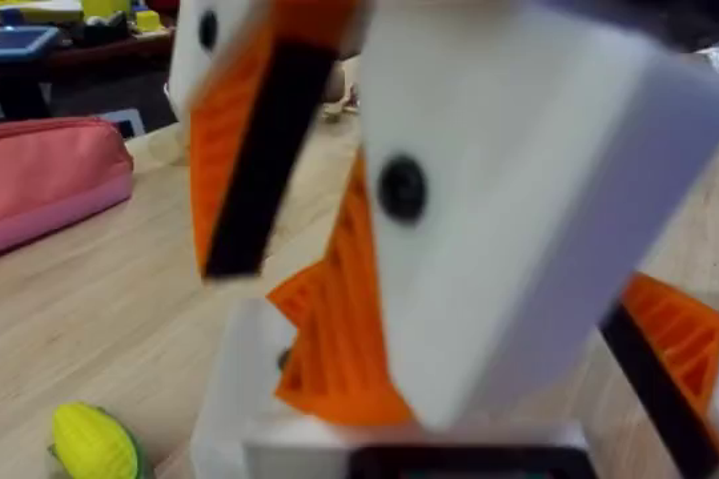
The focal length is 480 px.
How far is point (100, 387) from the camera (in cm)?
33.7
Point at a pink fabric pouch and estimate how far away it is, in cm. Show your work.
Location: (15, 180)
Endpoints: (13, 122), (38, 238)
Apparent span = sqrt((38 - 13)^2 + (238 - 122)^2) = 119 px
Actual span ≈ 11.4 cm
Depth = focal length * actual span / apparent span = 480 * 11.4 / 119 = 46.0 cm
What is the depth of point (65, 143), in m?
0.483
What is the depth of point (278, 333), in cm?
12.7
